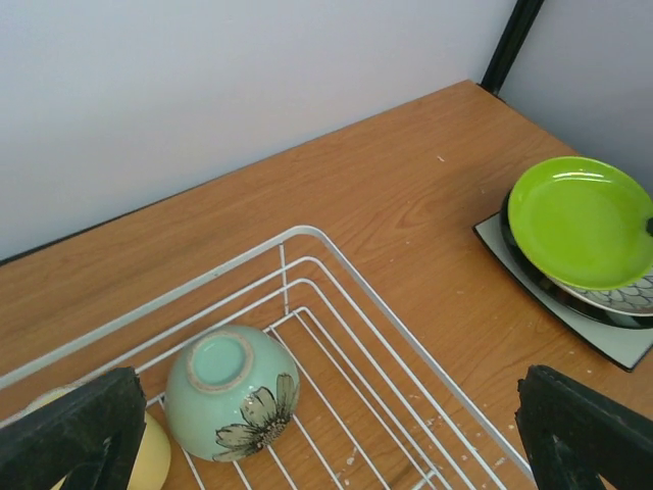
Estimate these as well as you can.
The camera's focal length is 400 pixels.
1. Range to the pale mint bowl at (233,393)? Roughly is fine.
31 centimetres, roughly.
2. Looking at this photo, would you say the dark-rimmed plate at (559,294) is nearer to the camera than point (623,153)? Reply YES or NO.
YES.
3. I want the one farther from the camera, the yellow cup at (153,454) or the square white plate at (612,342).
My answer is the square white plate.
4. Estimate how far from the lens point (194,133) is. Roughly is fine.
About 47 centimetres from the camera.
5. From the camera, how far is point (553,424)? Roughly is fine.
It's roughly 8 centimetres from the lens.
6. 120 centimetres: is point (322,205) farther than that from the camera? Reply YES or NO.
NO.
